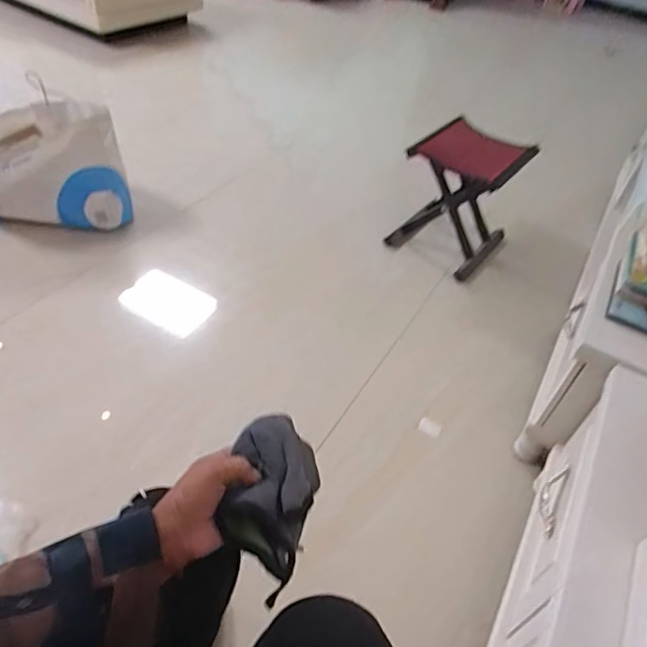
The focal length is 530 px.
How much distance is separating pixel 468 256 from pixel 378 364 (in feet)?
1.814

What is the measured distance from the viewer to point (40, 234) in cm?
159.0

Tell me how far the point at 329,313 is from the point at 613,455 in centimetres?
80.2

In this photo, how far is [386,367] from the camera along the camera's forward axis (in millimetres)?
1298

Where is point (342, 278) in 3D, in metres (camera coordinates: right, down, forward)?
(0.056, -0.134, 1.573)

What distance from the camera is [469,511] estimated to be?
1.068 meters

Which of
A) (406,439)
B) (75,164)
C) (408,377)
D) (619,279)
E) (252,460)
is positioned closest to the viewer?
(252,460)

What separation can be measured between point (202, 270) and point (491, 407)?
873mm

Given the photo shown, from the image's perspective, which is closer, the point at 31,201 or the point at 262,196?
the point at 31,201

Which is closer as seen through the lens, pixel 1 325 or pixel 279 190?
pixel 1 325

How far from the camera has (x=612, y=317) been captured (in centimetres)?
98.0

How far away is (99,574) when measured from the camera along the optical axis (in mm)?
409

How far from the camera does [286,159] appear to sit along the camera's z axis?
6.402 feet

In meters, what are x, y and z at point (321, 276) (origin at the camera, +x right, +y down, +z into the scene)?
(-0.006, -0.138, 1.571)

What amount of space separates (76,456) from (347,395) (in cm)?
57.3

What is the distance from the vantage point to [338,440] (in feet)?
3.674

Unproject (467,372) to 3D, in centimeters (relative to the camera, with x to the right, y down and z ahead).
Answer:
(35.7, 12.2, 131.8)

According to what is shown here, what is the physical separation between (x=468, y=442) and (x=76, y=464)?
0.811 m

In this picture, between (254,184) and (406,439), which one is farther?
(254,184)

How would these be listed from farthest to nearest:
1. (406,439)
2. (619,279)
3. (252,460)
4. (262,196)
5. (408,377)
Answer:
1. (262,196)
2. (408,377)
3. (406,439)
4. (619,279)
5. (252,460)

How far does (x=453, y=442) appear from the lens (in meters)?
1.178

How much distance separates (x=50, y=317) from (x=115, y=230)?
0.377m

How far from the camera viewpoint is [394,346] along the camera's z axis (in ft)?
4.436
